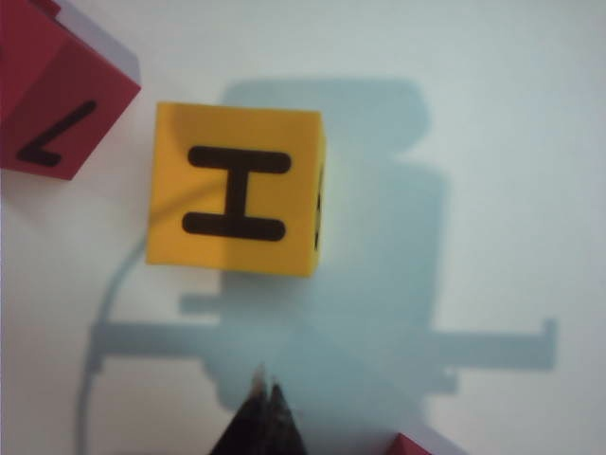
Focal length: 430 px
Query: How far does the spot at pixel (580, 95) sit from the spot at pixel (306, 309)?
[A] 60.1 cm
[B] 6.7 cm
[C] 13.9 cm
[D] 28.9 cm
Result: [C]
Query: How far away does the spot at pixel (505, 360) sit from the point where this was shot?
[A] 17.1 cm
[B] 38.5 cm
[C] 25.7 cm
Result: [A]
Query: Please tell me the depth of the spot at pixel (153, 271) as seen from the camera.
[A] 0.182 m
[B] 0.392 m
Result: [A]
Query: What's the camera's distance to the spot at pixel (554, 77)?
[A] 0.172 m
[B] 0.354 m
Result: [A]
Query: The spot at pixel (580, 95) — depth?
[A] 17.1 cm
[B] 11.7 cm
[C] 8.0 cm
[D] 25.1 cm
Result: [A]
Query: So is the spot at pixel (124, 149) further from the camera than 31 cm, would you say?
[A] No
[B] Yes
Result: [A]
